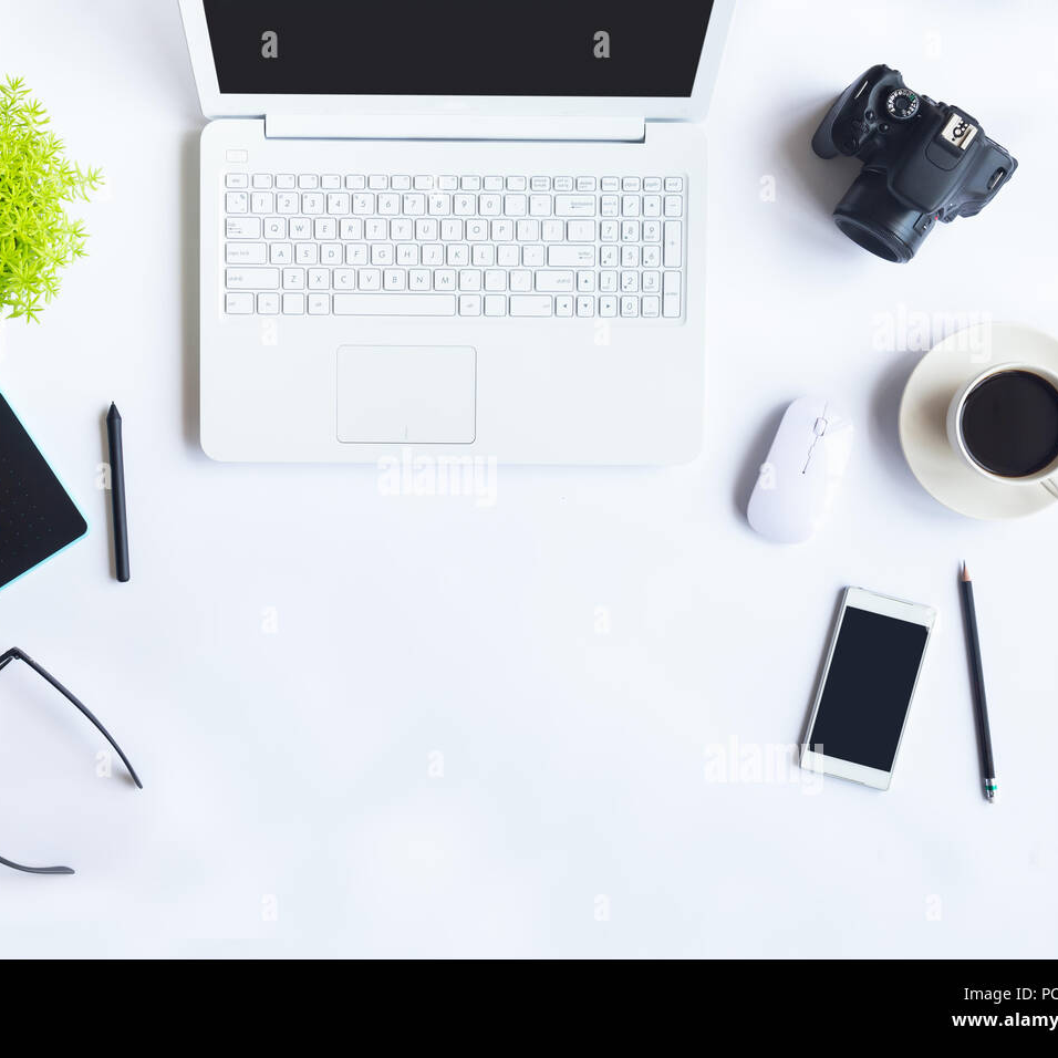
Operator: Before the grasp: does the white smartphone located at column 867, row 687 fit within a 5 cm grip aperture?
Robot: No
